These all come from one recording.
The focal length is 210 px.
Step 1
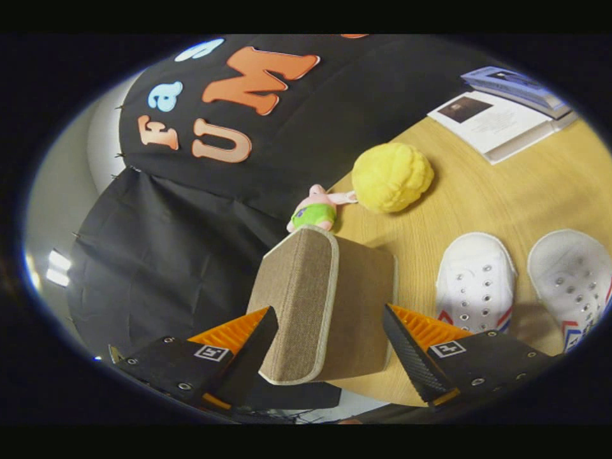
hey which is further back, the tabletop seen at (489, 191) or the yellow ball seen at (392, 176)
The yellow ball.
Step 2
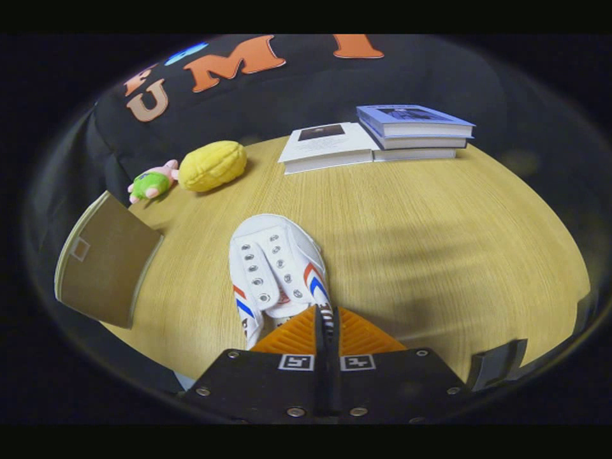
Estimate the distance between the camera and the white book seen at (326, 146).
0.364 metres.
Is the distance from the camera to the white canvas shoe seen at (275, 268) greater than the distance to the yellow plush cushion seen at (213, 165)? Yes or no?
No.
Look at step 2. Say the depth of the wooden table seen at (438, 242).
0.193 metres.
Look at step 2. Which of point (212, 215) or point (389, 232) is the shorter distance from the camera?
Point (389, 232).
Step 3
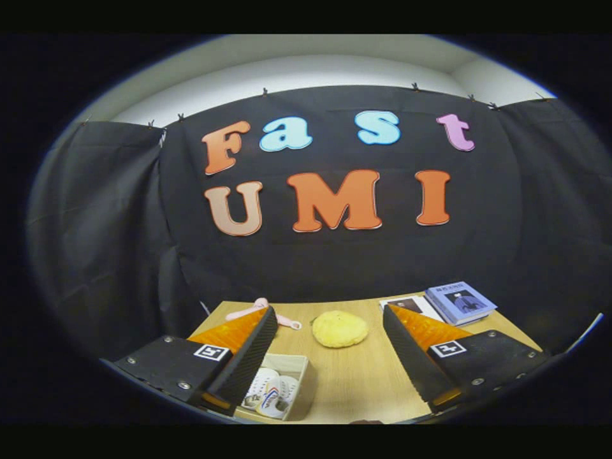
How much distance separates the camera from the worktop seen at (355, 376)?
0.405 metres.
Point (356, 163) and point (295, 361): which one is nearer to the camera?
Point (295, 361).
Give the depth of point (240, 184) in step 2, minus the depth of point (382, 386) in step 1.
0.220 metres.
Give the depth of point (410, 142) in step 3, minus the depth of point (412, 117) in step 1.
0.210 metres.
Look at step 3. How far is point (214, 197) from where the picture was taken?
0.898 metres.
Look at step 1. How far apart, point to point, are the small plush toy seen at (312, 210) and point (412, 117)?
0.471 metres.
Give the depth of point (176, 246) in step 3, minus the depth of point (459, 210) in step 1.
0.756 metres.
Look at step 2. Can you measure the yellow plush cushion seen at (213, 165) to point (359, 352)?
0.398 metres.
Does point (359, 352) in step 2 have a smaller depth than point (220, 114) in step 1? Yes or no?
Yes.
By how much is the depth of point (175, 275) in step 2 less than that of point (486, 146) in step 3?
0.388 metres.
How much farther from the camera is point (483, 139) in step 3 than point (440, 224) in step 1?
0.391 metres.
